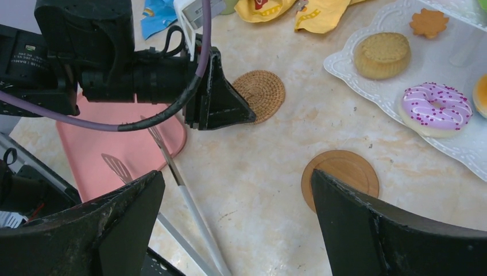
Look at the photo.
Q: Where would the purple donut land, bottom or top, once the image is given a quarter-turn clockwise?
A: Bottom.
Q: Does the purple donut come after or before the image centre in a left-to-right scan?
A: After.
